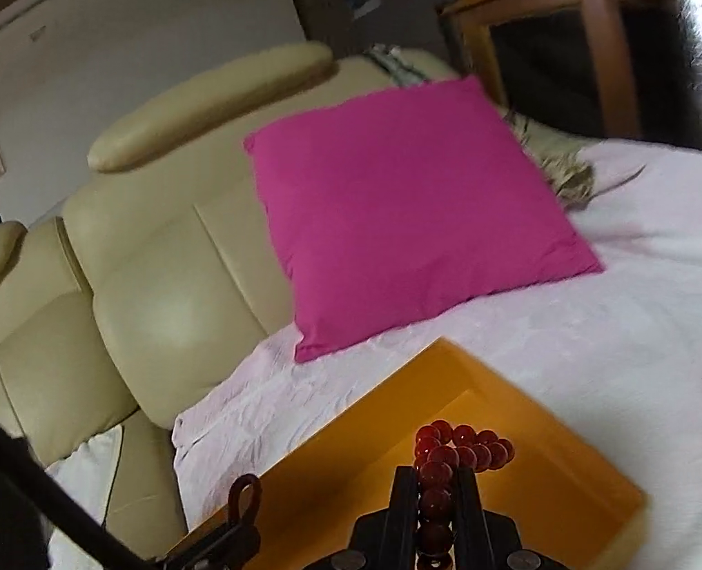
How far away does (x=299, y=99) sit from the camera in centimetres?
79.4

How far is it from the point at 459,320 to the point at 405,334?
6.4cm

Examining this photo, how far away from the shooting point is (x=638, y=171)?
1.654ft

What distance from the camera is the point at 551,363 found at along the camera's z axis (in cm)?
34.4

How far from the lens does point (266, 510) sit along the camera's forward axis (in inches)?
11.80

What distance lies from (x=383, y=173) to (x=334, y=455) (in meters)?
0.340

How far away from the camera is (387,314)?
0.488 metres

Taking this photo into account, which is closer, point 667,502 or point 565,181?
point 667,502

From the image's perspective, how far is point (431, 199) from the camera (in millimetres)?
493

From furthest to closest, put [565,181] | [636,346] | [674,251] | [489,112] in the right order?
[489,112] → [565,181] → [674,251] → [636,346]

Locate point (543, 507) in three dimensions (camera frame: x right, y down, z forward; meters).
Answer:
(0.118, 0.137, 0.217)

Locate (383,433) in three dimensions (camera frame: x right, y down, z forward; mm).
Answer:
(24, 117, 320)

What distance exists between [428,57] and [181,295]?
2.673 feet

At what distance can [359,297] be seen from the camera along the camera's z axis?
48.4cm

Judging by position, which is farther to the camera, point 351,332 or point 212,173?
point 212,173

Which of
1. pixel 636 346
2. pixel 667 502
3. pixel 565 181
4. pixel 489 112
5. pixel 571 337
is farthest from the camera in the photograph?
pixel 489 112

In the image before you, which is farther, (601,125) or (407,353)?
(601,125)

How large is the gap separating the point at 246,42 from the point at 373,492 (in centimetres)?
450.7

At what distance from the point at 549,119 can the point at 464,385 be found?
827mm

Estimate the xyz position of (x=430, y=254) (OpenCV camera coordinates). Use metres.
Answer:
(0.088, -0.035, 0.472)

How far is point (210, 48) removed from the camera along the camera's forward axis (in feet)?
11.858

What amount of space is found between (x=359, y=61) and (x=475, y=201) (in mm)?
611

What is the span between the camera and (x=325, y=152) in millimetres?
541
